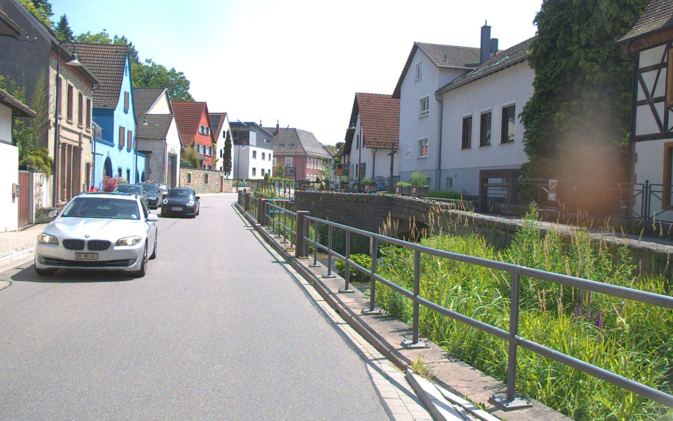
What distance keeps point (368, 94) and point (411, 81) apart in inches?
535

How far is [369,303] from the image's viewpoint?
8418 millimetres

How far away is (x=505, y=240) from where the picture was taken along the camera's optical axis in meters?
13.2

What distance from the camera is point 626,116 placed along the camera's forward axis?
70.2 feet

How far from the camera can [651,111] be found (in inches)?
711

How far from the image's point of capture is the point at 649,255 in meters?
9.06

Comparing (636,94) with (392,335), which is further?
(636,94)

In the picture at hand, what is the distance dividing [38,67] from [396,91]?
90.5 feet

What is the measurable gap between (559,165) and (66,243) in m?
18.4

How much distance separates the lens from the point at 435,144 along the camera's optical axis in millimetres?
37886

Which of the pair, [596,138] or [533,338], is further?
[596,138]

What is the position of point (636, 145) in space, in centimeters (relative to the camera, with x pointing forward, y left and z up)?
(1867, -954, 198)

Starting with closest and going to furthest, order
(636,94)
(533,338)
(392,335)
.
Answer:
1. (533,338)
2. (392,335)
3. (636,94)

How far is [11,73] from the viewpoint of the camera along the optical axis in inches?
962

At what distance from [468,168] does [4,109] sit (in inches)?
924

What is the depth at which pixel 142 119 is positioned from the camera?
61.9 metres

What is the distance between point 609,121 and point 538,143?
2.72 metres

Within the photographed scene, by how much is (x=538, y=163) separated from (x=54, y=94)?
2064cm

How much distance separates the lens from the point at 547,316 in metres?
5.48

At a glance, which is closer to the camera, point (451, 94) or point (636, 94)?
point (636, 94)

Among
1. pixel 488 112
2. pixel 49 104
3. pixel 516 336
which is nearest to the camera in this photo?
pixel 516 336

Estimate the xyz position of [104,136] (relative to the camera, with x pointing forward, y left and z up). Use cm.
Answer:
(4307, 1702, 521)

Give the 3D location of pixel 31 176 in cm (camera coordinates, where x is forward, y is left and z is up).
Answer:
(2205, 1144, 121)
